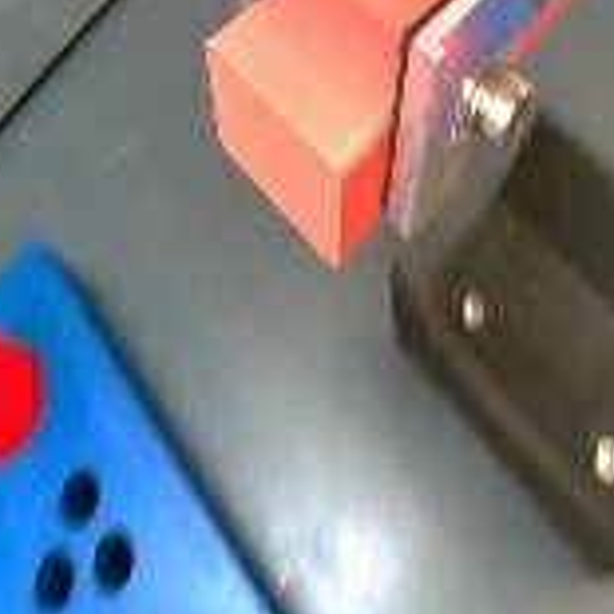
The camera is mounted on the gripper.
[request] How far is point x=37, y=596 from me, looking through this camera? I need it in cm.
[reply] 26.5
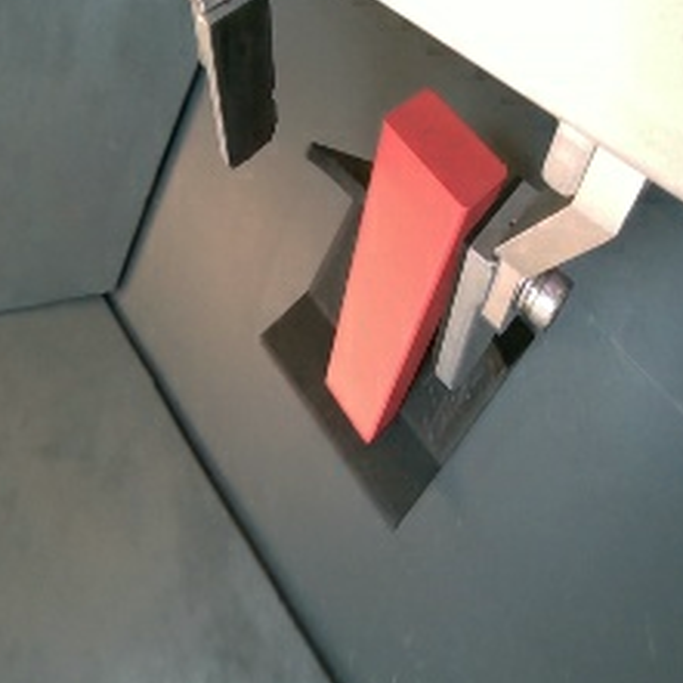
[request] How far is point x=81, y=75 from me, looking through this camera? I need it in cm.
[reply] 34.1
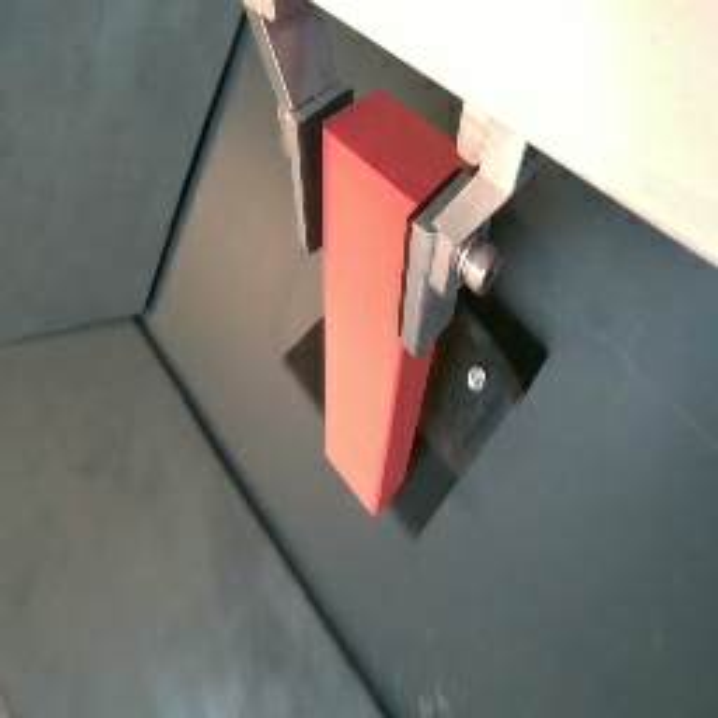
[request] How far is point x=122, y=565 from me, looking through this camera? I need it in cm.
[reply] 34.9
